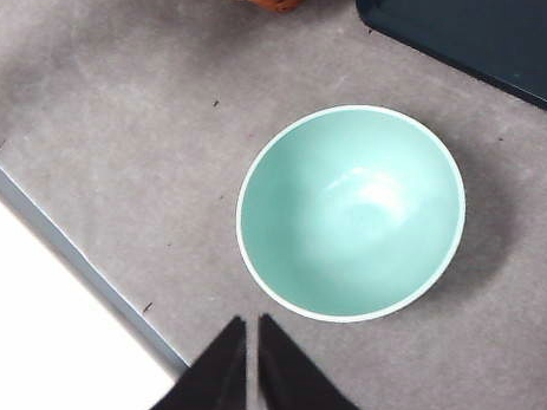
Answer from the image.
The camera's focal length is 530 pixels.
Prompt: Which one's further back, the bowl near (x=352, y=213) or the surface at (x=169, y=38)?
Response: the surface at (x=169, y=38)

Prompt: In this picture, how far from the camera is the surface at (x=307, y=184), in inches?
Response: 13.3 inches

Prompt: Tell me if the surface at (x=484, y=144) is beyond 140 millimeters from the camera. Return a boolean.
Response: true

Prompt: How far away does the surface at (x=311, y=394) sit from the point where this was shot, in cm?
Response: 8.6 centimeters

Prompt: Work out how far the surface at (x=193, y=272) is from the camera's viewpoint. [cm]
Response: 36.1 centimeters

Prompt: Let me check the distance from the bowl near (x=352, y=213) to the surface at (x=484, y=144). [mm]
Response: 87 millimeters

